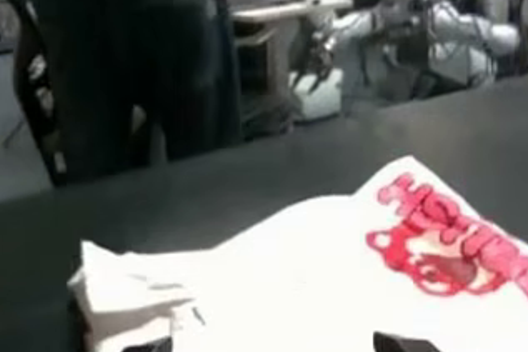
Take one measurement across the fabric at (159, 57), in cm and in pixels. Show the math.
Actual span ≈ 35.6 cm
Edge pixels: (53, 77), (231, 45)
Apparent span = √((231 − 53)² + (77 − 45)²) = 181 px
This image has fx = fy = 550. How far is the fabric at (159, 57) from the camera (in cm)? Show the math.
Depth = focal length × actual span ÷ apparent span = 550 × 35.6 ÷ 181 = 108.2 cm
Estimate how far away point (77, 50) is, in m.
1.020
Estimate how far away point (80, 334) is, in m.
0.348
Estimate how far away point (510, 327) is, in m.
0.284
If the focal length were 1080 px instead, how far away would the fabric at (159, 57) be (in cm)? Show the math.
Depth = focal length × actual span ÷ apparent span = 1080 × 35.6 ÷ 181 = 212.4 cm
